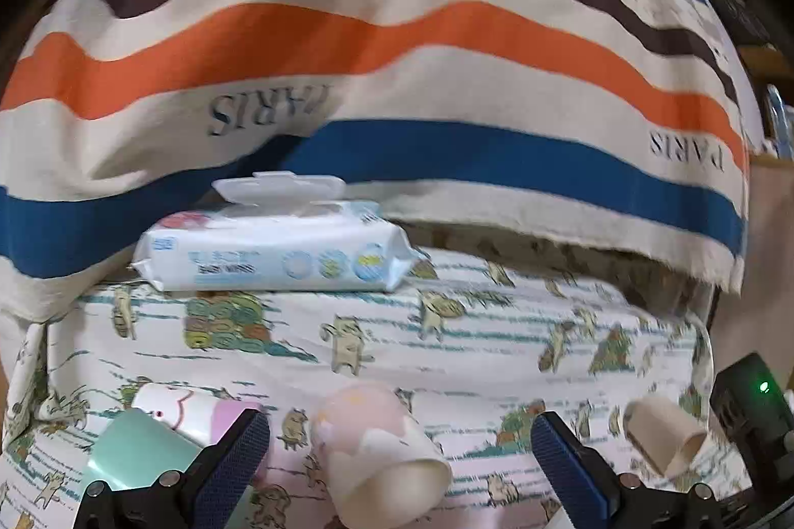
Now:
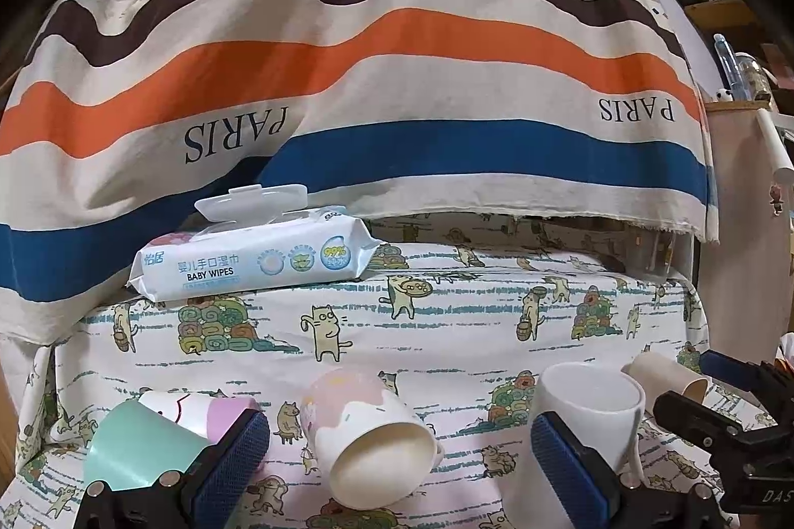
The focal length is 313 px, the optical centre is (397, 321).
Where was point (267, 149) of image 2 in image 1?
[302, 129]
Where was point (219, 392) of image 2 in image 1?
[224, 391]
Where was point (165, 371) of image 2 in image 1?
[167, 363]
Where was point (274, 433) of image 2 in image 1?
[276, 437]
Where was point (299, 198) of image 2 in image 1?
[332, 191]
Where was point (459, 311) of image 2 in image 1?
[488, 337]
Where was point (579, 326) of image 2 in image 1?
[597, 361]
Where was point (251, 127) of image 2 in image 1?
[287, 103]
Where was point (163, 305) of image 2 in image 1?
[169, 294]
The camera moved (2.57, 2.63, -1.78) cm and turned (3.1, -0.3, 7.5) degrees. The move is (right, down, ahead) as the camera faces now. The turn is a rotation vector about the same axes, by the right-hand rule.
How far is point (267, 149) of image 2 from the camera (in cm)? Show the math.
In image 1: (302, 129)
Lens distortion: too large to triangulate
Estimated depth ≈ 27.6 cm
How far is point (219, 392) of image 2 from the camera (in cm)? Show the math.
In image 1: (224, 391)
Lens distortion: too large to triangulate
Estimated depth ≈ 25.4 cm
